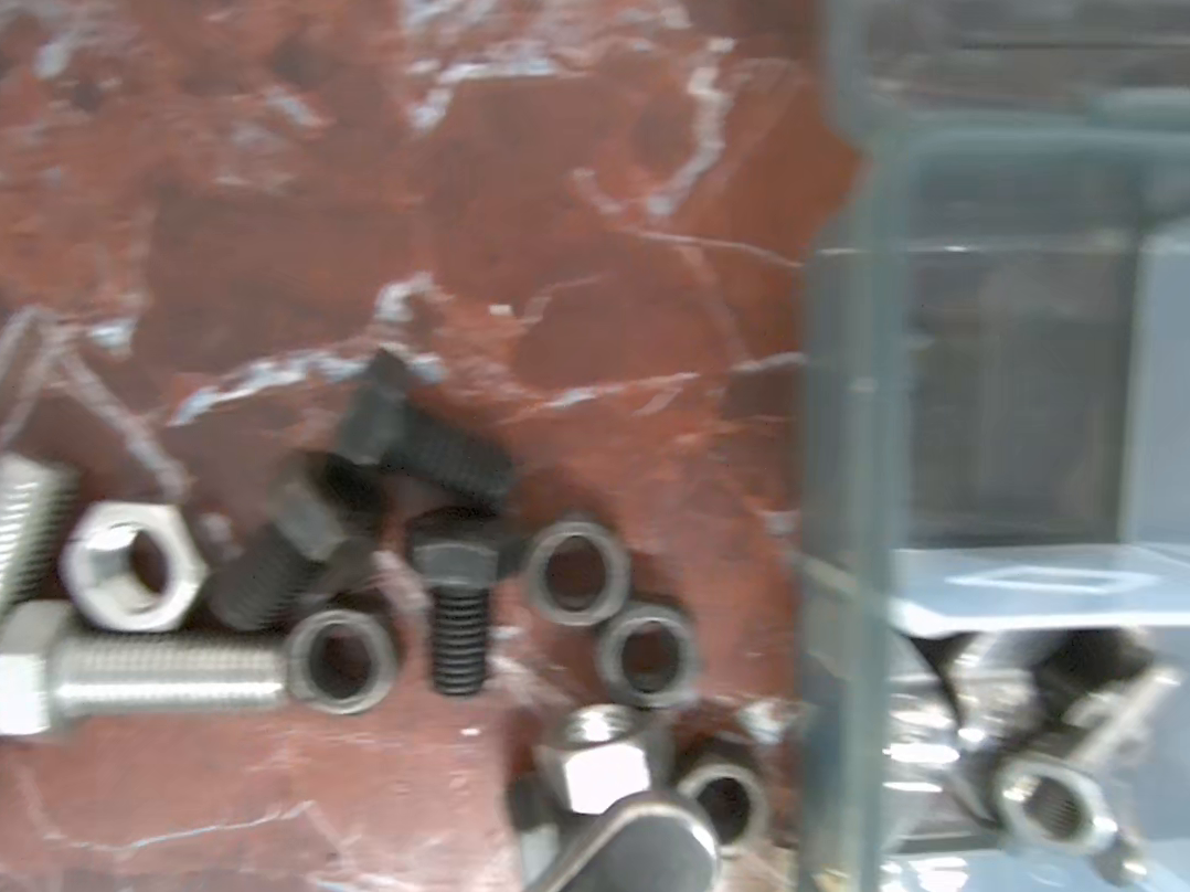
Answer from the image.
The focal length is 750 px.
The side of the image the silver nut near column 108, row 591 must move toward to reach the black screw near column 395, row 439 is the right.
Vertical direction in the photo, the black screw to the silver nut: down.
